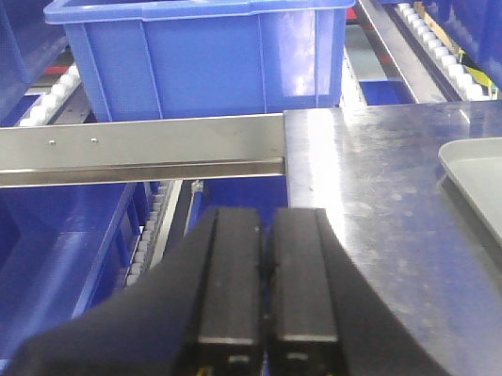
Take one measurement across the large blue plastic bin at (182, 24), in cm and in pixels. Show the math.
Actual size ≈ 31.9 cm
Endpoints: (66, 31), (344, 16)
Size in the image = sqrt((344 - 66)^2 + (31 - 16)^2) = 278 px
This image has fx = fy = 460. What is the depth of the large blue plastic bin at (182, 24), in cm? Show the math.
Depth = focal length * actual size / size in the image = 460 * 31.9 / 278 = 52.8 cm
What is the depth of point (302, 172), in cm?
43.0
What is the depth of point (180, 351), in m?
0.061
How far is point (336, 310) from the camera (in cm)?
7.9
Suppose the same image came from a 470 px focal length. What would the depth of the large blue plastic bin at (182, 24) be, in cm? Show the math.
Depth = focal length * actual size / size in the image = 470 * 31.9 / 278 = 53.9 cm
